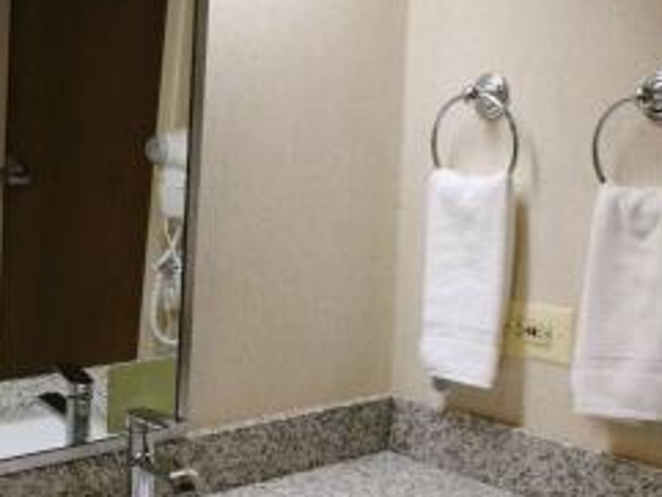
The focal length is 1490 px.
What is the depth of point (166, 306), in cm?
233.8
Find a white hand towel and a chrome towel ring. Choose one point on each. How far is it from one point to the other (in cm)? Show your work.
White hand towel: pixel (635, 303), depth ≈ 218.3 cm
Chrome towel ring: pixel (660, 111), depth ≈ 213.1 cm
Offset in the image plane ≈ 27.0 cm
Depth offset = 218.3 - 213.1 = 5.2 cm
Straight-line distance = √(offset in the image plane² + depth offset²) = √(27.0² + 5.2²) = 27.5 cm
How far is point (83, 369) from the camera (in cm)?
228.0
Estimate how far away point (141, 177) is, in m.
2.274
